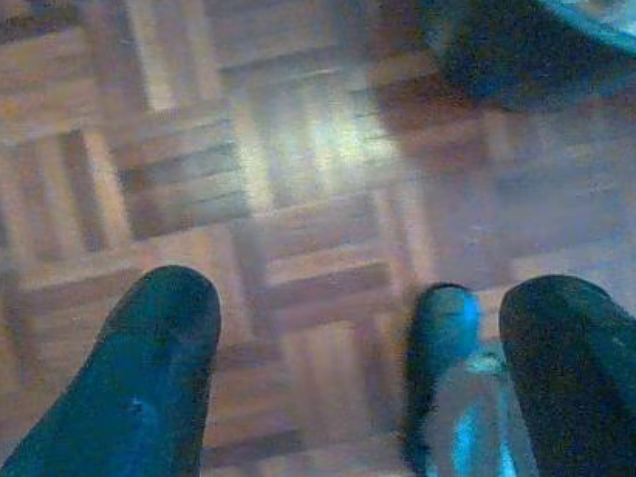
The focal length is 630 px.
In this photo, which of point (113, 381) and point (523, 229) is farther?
point (523, 229)

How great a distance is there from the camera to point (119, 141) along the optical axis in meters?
0.647

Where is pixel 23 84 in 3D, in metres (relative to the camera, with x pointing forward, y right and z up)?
(0.645, -0.304, 0.159)

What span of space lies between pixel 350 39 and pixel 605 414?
0.616m

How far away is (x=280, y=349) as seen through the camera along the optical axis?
644 millimetres

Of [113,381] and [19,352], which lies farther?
[19,352]

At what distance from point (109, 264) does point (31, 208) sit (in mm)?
99

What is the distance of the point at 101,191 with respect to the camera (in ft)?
2.129

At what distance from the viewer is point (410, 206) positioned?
0.645m

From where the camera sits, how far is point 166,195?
0.645 metres

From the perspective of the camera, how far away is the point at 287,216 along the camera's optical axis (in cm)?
64.6

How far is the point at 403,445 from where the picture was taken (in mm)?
635

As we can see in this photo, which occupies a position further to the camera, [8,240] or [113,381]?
[8,240]

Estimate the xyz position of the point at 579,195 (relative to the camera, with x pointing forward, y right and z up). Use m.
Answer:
(0.643, 0.269, 0.044)

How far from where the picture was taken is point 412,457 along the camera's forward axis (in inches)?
24.24

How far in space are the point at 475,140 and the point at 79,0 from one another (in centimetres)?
42.9

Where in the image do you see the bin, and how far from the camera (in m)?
[593, 34], 0.353 m

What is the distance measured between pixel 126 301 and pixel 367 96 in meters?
0.582
